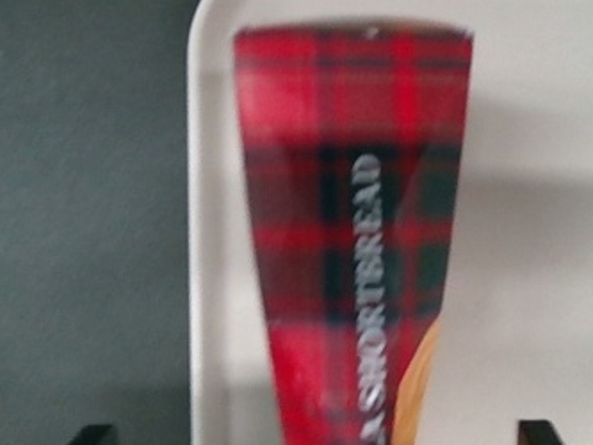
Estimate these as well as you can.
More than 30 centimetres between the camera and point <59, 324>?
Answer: no
